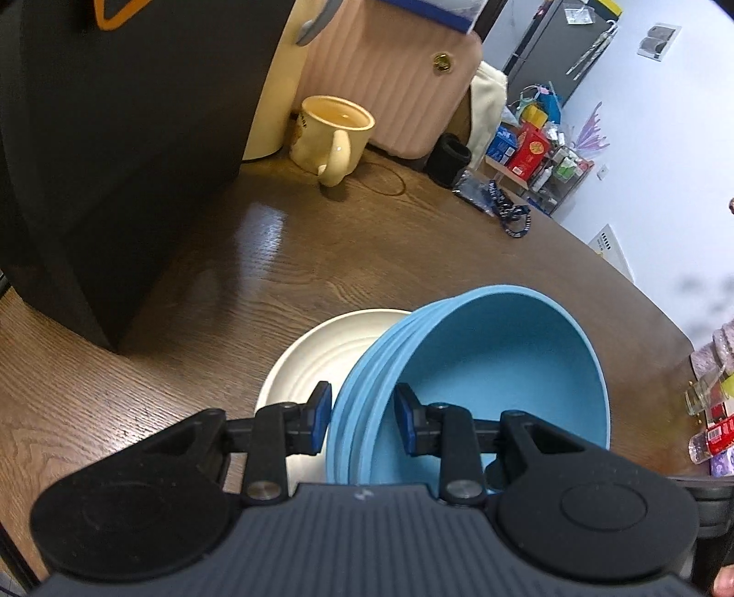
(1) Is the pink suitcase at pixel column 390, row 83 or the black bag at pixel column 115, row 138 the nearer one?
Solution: The black bag
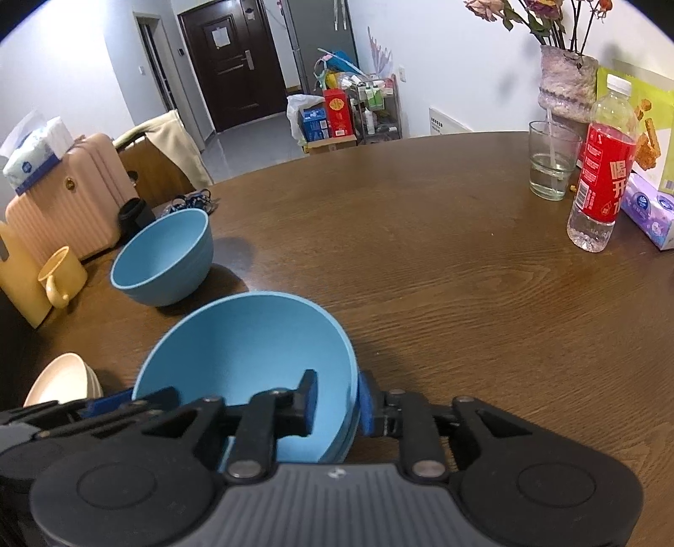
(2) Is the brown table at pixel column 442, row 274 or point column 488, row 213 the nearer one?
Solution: The brown table at pixel column 442, row 274
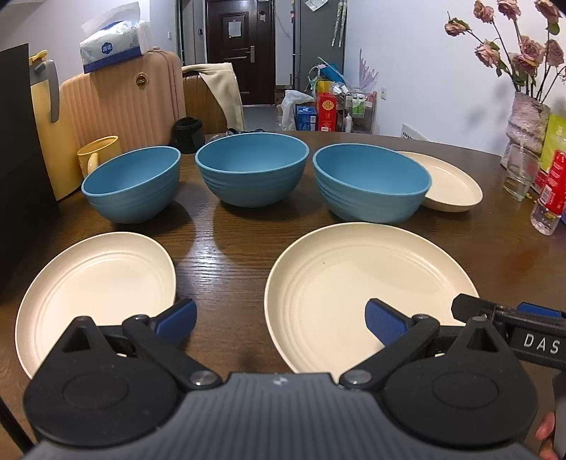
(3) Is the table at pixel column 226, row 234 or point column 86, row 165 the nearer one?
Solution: The table at pixel column 226, row 234
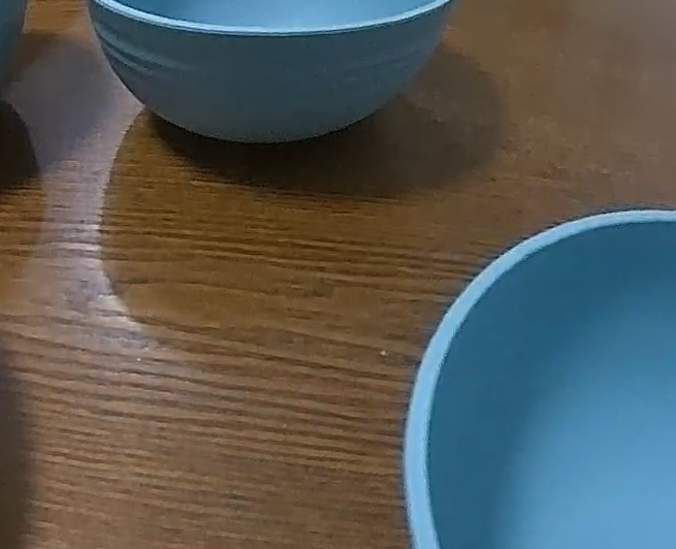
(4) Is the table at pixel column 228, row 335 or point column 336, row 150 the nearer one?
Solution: The table at pixel column 228, row 335
